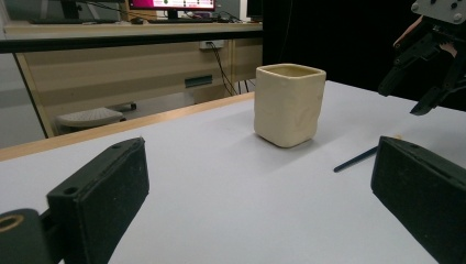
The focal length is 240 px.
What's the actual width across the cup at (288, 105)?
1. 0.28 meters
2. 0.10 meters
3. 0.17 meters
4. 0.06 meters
2. 0.10 meters
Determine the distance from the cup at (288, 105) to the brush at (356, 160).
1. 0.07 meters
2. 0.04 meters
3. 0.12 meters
3. 0.12 meters
